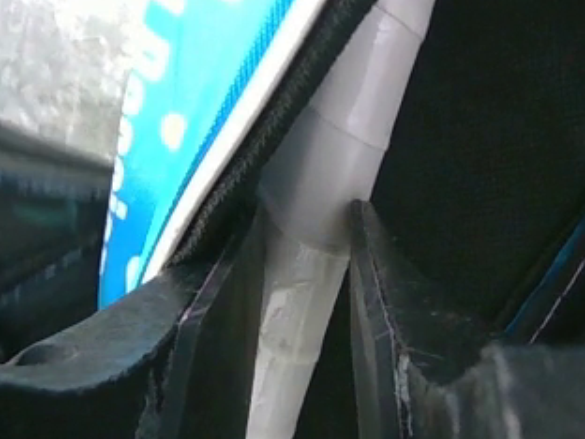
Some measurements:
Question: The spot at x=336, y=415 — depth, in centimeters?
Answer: 19.1 cm

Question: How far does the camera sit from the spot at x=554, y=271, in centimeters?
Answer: 14.1 cm

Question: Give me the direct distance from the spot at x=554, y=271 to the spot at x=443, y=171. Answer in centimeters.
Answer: 2.8 cm

